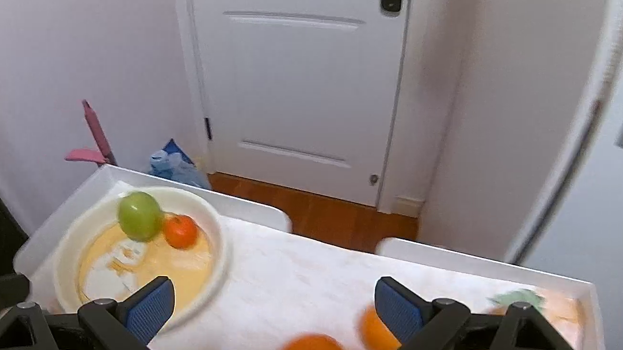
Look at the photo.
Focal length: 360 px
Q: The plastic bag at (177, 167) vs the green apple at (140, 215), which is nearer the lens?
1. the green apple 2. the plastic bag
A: 1. the green apple
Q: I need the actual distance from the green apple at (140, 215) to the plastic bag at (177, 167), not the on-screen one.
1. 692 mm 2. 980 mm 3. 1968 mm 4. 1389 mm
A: 1. 692 mm
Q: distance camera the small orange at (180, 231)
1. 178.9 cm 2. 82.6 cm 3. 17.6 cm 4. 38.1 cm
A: 4. 38.1 cm
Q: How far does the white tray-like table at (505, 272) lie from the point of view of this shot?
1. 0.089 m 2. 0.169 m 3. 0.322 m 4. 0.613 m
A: 3. 0.322 m
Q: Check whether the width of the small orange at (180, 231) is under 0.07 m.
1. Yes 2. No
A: 1. Yes
